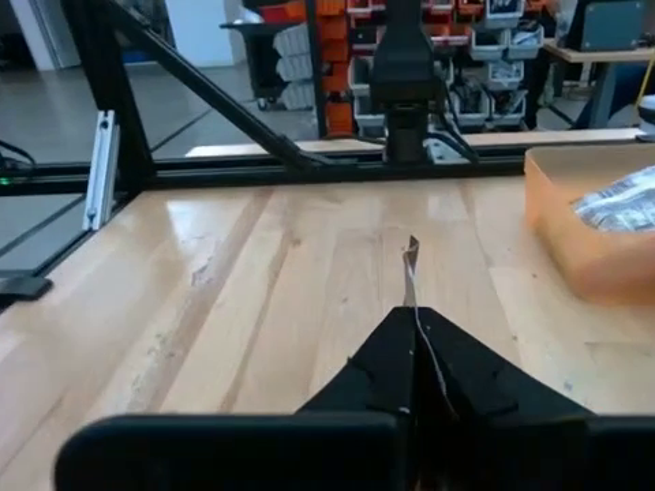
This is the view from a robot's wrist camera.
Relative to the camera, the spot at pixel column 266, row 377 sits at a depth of 30 centimetres.
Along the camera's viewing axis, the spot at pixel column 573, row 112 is 330 centimetres out.
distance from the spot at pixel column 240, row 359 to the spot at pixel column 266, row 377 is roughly 3 centimetres
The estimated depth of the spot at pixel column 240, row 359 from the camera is 32 centimetres.
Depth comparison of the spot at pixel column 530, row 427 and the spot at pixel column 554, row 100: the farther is the spot at pixel column 554, row 100.
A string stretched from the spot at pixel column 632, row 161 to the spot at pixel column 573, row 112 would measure 344 centimetres.
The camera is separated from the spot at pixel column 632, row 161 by 43 centimetres.
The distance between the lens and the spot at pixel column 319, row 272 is 41 centimetres.
